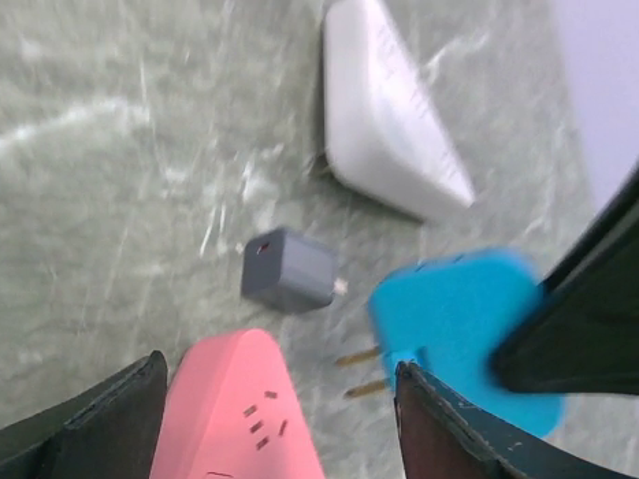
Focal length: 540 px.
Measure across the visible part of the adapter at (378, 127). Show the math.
Physical span ≈ 13.7 cm
Edge pixels: (325, 17), (423, 220)
Span in the image = sqrt((423 - 325)^2 + (220 - 17)^2) = 225 px
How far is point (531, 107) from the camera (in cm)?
58.5
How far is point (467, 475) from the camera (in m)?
0.083
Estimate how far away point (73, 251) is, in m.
0.194
